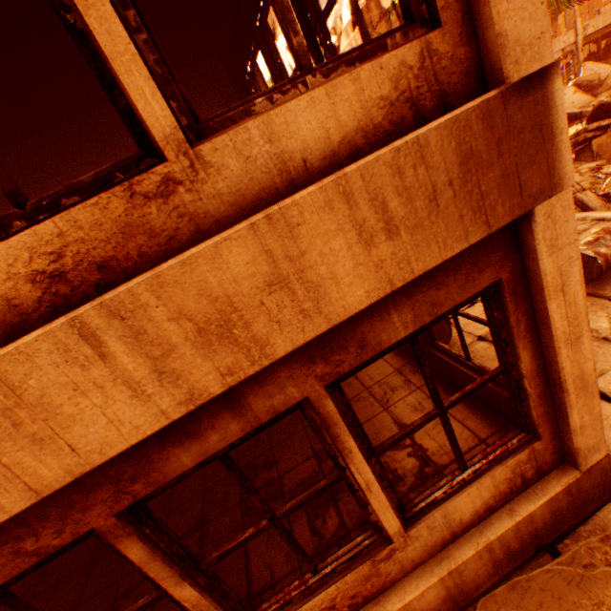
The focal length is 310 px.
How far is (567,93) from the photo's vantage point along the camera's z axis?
55.6 ft

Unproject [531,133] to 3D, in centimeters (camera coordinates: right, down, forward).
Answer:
(122, -93, 165)

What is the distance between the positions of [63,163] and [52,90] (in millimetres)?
3020

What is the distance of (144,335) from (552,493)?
340cm

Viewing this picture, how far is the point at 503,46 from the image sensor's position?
1498 millimetres

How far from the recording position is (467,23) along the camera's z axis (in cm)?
155

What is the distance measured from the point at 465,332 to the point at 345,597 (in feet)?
14.0

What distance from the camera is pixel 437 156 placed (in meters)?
1.54

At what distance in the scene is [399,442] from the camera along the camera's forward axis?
12.0 feet

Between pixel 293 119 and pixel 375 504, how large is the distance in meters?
2.54

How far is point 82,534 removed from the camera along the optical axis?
1.70m

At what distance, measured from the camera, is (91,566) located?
13.5 feet

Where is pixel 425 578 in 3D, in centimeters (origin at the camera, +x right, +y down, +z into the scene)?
(97, 221, 248)

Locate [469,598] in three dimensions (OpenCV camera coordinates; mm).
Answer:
(1421, 2540, 2652)

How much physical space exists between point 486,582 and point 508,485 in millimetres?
895

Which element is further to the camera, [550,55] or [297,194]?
[550,55]

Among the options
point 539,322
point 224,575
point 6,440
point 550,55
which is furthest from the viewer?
point 224,575

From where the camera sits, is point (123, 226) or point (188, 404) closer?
point (123, 226)

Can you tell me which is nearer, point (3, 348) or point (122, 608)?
point (3, 348)

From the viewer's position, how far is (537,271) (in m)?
1.97

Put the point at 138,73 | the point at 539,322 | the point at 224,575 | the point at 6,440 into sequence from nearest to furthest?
the point at 138,73 < the point at 6,440 < the point at 539,322 < the point at 224,575

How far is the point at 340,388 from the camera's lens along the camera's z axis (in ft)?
6.56

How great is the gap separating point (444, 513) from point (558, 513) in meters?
1.12
